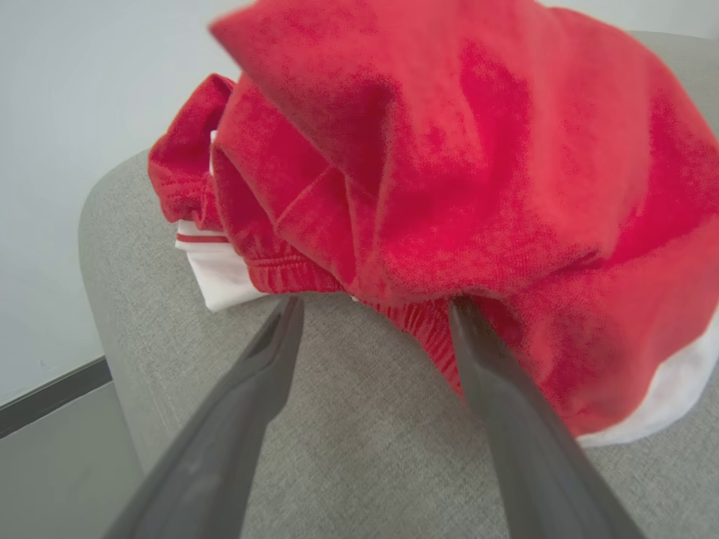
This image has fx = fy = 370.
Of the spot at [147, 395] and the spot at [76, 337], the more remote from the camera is the spot at [76, 337].
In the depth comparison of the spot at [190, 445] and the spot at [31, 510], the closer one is the spot at [190, 445].
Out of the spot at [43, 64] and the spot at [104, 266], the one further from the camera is the spot at [43, 64].
